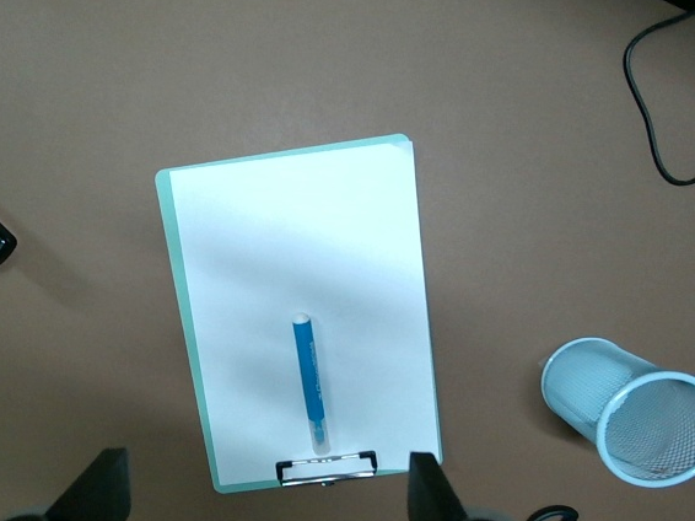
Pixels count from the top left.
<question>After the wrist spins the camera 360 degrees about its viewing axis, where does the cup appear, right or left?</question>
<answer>Right</answer>
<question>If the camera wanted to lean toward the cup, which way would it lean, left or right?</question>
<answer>Right</answer>
